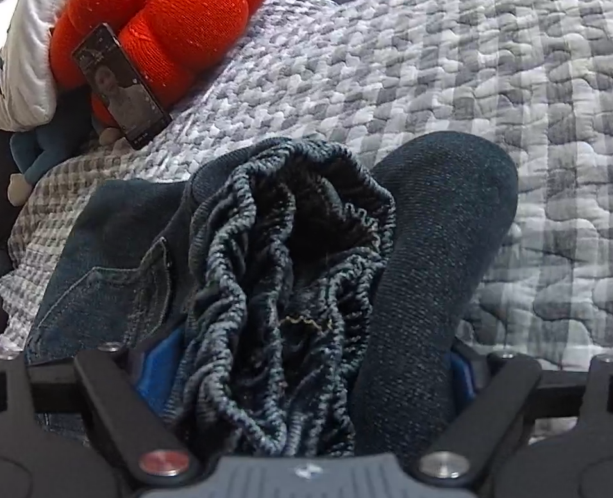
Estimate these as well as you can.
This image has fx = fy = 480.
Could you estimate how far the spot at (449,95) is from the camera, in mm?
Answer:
Approx. 280mm.
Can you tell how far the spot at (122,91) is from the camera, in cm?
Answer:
Approx. 54.8cm.
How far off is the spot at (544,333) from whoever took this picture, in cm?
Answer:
Approx. 16.8cm.
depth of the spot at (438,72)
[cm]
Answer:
Approx. 29.8cm.
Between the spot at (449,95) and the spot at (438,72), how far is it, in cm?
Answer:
Approx. 3.0cm.
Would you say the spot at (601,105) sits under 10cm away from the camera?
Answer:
No.
